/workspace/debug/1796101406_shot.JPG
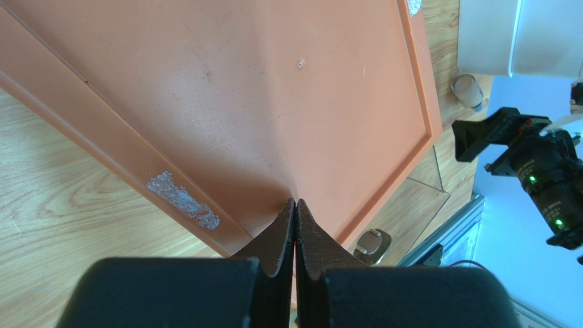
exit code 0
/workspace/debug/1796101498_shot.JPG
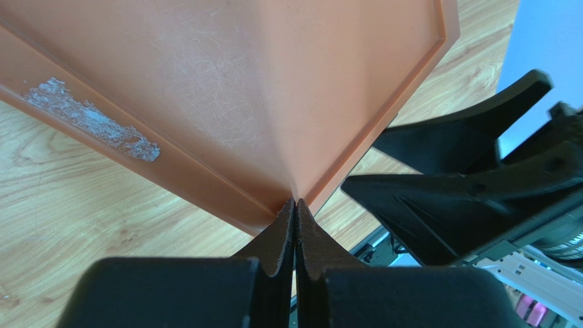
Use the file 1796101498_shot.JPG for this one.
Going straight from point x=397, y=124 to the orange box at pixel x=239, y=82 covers 37.6 cm.
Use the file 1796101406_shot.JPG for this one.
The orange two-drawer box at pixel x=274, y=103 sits 12.3 cm from the camera.
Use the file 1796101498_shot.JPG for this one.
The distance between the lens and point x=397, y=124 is 44.0 cm.
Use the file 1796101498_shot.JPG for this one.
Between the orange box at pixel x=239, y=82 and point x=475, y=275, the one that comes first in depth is point x=475, y=275.
